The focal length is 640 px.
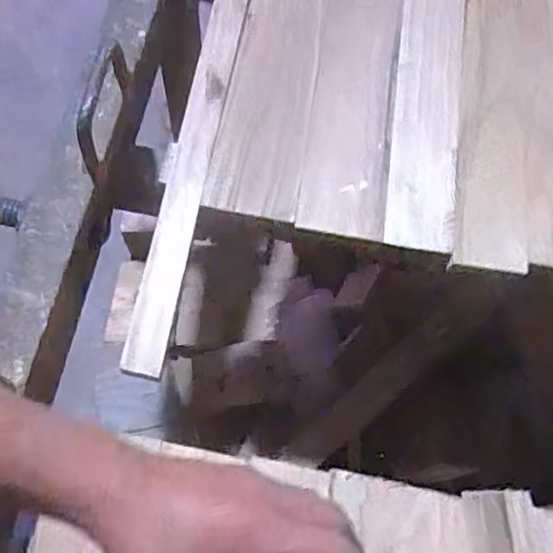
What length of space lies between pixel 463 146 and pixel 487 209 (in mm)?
78

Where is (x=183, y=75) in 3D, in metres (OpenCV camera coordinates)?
(-0.131, -0.285, 0.863)

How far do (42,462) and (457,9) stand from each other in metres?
0.68

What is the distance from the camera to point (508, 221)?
65.8cm

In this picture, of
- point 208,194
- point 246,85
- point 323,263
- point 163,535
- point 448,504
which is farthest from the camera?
point 323,263

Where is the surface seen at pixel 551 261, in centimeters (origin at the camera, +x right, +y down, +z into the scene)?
(26.7, -1.7, 64.7)

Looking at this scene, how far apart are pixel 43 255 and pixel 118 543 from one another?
0.970ft

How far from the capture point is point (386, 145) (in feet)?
2.20

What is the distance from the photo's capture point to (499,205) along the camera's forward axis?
0.67 meters

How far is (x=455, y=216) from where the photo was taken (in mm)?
661

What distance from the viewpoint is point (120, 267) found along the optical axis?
1.30 meters

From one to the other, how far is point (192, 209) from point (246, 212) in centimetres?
5.4

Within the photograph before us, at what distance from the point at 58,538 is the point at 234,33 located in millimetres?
545

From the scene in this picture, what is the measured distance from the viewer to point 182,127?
0.69 metres

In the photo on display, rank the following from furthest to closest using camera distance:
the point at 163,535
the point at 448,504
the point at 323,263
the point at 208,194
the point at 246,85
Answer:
1. the point at 323,263
2. the point at 246,85
3. the point at 208,194
4. the point at 448,504
5. the point at 163,535

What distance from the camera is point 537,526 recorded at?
0.56m

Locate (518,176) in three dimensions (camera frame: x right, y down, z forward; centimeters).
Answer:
(25.3, -10.8, 68.2)

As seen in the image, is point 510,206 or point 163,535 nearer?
point 163,535

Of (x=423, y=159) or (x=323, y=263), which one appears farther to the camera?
(x=323, y=263)

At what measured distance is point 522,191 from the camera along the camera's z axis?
0.68 meters

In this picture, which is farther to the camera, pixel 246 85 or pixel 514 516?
pixel 246 85

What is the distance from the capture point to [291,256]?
1285 mm

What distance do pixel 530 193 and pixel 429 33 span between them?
224 millimetres
